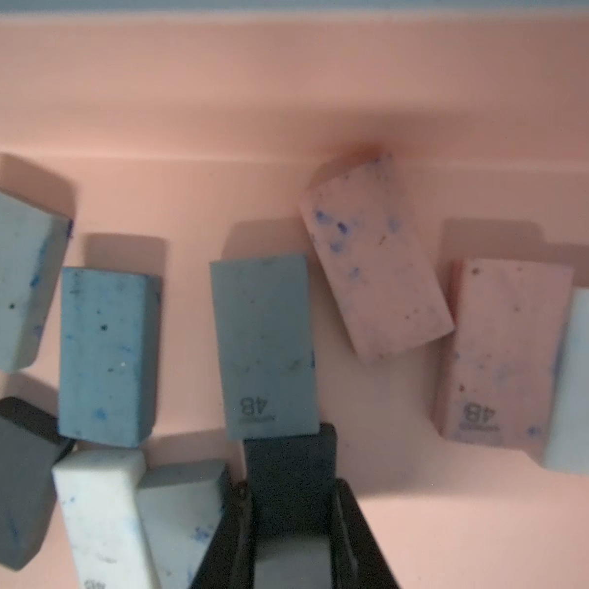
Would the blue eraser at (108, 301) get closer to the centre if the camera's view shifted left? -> Yes.
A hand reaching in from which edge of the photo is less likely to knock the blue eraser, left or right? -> Right.
